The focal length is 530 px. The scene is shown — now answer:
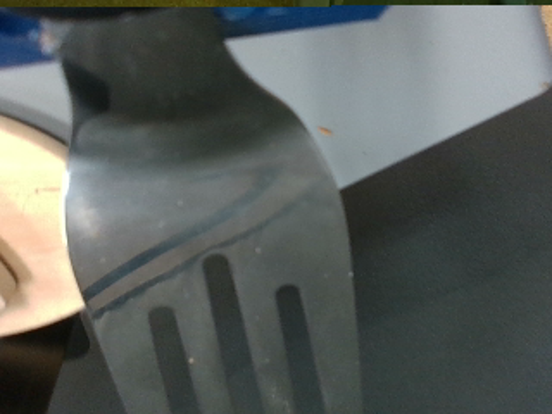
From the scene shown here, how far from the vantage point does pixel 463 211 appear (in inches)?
15.86

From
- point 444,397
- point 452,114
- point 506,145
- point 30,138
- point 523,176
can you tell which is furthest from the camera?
point 506,145

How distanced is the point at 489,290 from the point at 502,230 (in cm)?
5.1

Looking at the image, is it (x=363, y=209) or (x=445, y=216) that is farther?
(x=363, y=209)

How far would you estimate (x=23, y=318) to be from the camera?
244 millimetres

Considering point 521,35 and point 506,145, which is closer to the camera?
point 521,35

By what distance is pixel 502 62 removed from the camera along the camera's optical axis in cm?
20.5

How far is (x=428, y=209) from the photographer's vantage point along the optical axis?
0.422m

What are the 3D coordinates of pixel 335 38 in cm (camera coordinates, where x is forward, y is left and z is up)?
(19.4, -1.9, 6.1)

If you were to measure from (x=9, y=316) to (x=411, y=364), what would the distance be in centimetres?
23.0

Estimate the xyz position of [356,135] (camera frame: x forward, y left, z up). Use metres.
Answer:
(0.220, -0.030, 0.029)

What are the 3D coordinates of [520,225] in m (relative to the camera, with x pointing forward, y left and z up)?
(0.370, -0.164, -0.014)

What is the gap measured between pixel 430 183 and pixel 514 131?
0.081 m

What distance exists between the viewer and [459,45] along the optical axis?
199 millimetres

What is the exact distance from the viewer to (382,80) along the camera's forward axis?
0.675 ft

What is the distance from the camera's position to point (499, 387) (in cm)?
29.8

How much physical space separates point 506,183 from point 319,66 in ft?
0.843

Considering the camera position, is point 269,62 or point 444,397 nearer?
point 269,62

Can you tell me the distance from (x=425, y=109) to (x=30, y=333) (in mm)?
209

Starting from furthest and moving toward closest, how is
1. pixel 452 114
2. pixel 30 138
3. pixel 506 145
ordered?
pixel 506 145 > pixel 452 114 > pixel 30 138

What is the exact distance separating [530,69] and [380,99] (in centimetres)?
5.9

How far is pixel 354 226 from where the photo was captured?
0.445 meters

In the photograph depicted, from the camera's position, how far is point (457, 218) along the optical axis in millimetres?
400
